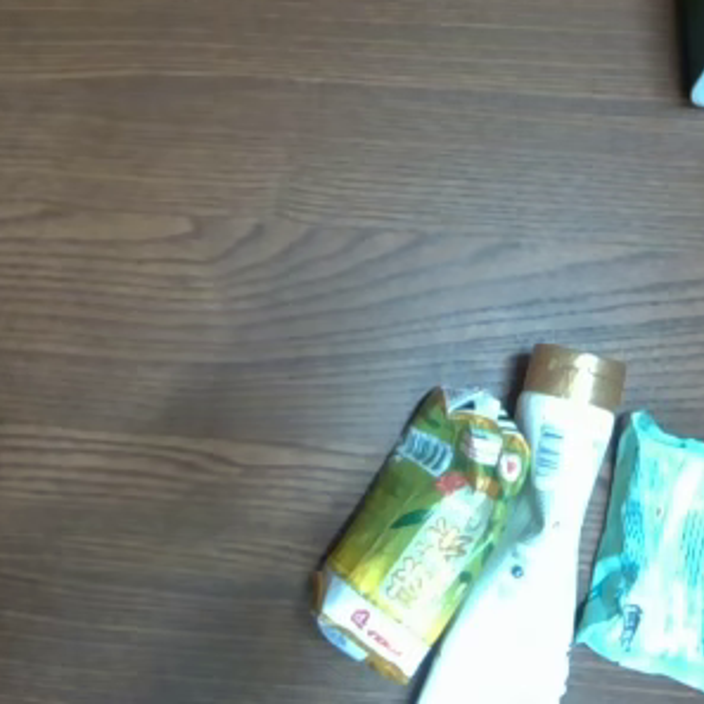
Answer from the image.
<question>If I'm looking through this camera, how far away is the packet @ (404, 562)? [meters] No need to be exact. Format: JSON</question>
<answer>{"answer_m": 0.36}</answer>
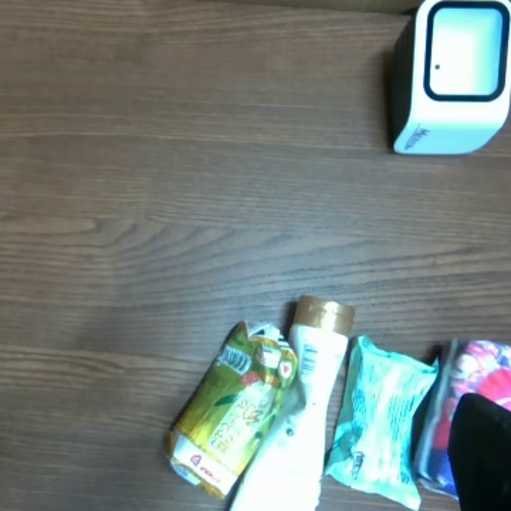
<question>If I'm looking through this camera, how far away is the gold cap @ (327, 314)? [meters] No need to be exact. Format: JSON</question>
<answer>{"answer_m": 0.37}</answer>
